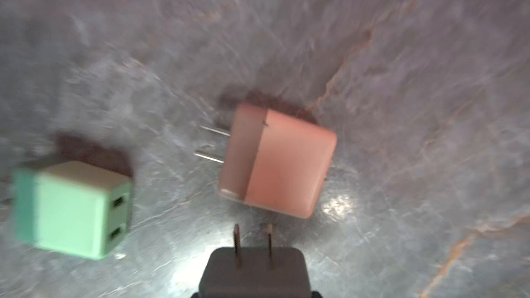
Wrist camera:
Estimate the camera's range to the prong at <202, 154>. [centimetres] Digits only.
12.4

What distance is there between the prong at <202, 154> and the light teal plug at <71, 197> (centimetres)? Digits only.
6.5

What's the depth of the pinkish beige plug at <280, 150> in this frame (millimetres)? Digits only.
94

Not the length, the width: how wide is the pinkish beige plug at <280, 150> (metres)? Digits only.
0.045

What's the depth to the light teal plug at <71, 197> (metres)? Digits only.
0.106

